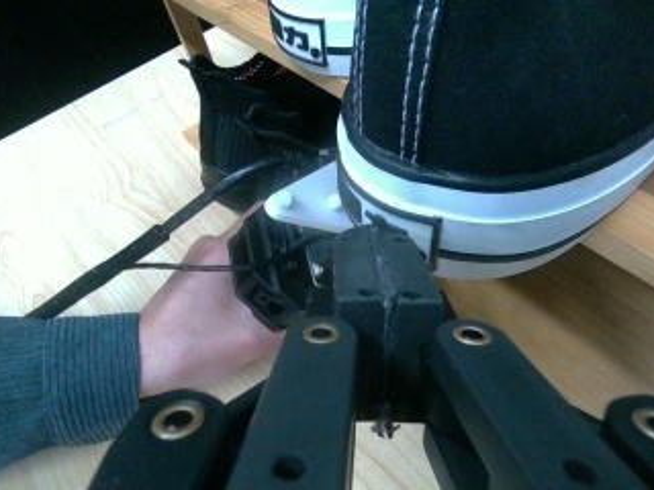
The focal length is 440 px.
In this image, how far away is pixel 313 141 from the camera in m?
0.29

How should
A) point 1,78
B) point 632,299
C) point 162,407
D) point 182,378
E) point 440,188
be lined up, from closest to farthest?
1. point 162,407
2. point 440,188
3. point 182,378
4. point 632,299
5. point 1,78

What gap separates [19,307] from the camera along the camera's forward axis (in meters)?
0.37

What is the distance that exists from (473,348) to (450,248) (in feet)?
0.16

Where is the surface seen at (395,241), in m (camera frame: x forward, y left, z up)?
(0.111, -0.017, 0.001)

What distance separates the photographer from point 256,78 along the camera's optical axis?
0.36 metres

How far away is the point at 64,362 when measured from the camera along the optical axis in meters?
0.23

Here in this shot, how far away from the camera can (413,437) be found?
27.1cm

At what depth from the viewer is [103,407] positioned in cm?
23.4

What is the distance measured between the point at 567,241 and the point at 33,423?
0.844ft

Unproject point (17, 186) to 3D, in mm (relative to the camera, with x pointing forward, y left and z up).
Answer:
(460, 325, 61)

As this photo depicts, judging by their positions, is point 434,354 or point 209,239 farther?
point 209,239

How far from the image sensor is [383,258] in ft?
0.32

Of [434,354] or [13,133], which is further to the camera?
[13,133]

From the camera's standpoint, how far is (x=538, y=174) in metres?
0.11

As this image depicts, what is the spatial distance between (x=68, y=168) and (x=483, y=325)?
0.50m

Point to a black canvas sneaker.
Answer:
(550, 105)

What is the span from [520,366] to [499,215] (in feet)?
0.20
